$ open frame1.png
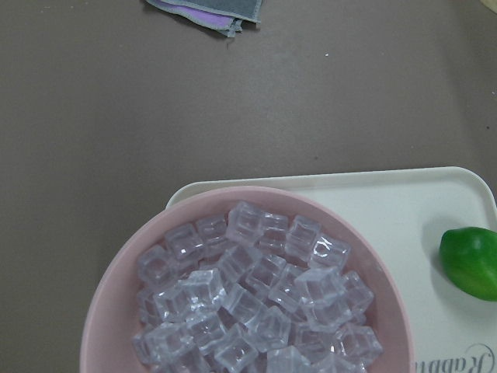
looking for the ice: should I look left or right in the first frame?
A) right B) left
A
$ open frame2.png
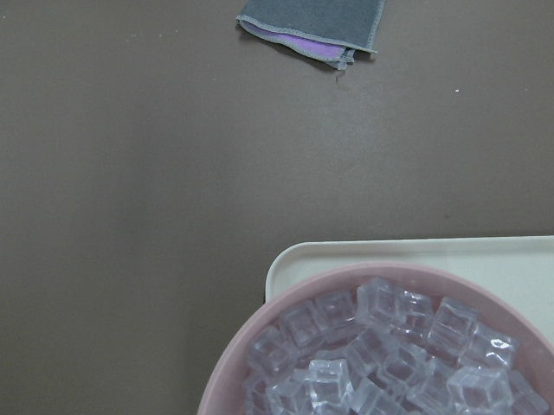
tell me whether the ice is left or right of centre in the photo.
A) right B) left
A
